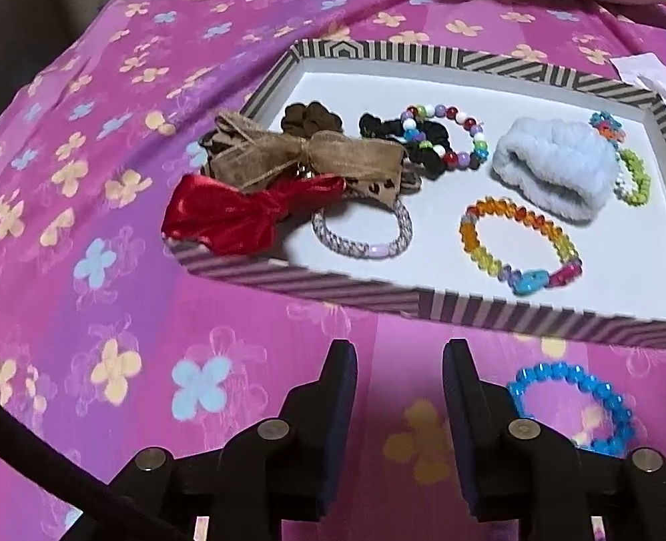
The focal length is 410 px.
In this picture, how far from the camera is the spot at pixel column 275, row 300? Answer: 9.1 inches
What's the depth of the brown scrunchie at pixel column 311, row 119 in this frame? Answer: 10.8 inches
what depth is the coarse burlap bow at pixel column 301, row 156 at Answer: 9.4 inches
The shiny red satin bow at pixel column 241, row 213 — depth? Answer: 8.6 inches
Say whether the spot at pixel column 204, row 468 is located less than 7.3 inches from the camera that shot this. Return a boolean. Answer: true
depth check: the pink flowered bedspread at pixel column 148, row 79 beyond the shallow rectangular tray at pixel column 535, row 319? Return a boolean. Answer: true
What is the direct line distance between the shiny red satin bow at pixel column 241, row 213 and the brown scrunchie at pixel column 311, row 119? Answer: 3.9 inches
Now find how far the coarse burlap bow at pixel column 301, row 156 is from the pink flowered bedspread at pixel column 148, row 79. Answer: 11.7 inches
